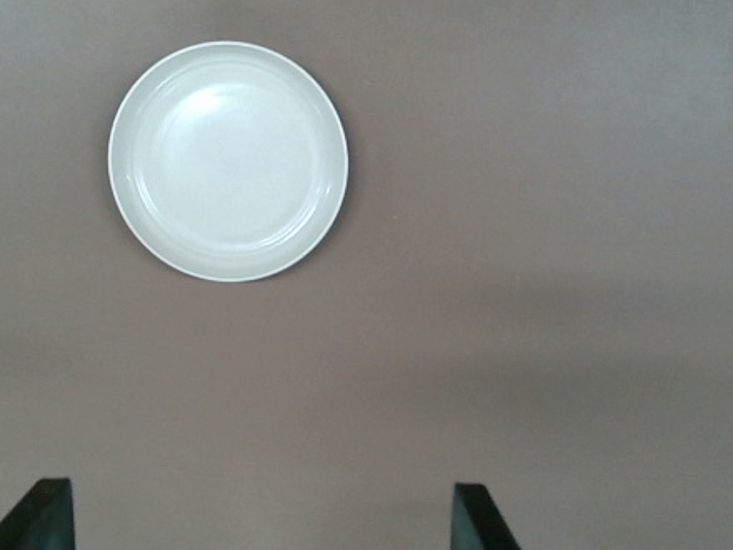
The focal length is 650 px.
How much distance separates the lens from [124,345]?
57.8 centimetres

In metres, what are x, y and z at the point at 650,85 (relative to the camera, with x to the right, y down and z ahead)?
(0.242, -0.162, 0.568)

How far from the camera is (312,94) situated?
0.524m

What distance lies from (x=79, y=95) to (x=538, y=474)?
1.801ft

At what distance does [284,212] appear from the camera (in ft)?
1.833

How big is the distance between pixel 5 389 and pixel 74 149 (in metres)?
0.236

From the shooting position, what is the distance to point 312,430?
61.3cm

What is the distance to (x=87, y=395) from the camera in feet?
1.922

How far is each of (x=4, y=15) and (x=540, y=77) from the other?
45.2 centimetres

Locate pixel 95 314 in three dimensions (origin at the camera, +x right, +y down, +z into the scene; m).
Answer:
(-0.247, 0.036, 0.569)

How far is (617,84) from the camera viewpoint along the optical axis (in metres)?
0.565

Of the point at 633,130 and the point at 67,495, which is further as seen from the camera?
the point at 633,130

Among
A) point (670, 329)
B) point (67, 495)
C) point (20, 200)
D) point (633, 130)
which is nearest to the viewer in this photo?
point (67, 495)

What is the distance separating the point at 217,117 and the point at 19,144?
174 millimetres

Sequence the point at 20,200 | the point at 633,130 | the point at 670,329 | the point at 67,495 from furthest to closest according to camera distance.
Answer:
1. the point at 670,329
2. the point at 633,130
3. the point at 20,200
4. the point at 67,495

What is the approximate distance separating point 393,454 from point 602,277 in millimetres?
254

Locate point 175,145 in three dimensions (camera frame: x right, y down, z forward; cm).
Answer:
(-16.3, -11.0, 53.6)

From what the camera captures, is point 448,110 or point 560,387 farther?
point 560,387

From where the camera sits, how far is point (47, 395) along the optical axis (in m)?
0.582

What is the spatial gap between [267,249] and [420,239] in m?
0.136

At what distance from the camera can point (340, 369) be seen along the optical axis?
0.601 meters

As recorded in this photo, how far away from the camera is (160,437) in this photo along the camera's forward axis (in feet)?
1.973

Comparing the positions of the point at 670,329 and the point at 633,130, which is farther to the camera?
the point at 670,329
